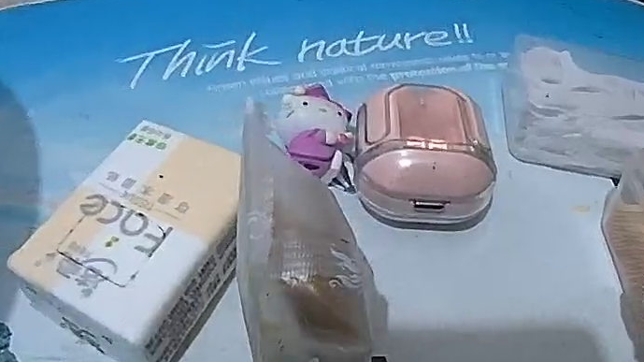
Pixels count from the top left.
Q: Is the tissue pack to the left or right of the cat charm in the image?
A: left
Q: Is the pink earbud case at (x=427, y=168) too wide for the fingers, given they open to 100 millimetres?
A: nope
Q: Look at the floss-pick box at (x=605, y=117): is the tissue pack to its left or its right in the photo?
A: left
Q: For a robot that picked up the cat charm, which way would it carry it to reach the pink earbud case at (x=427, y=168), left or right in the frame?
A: right
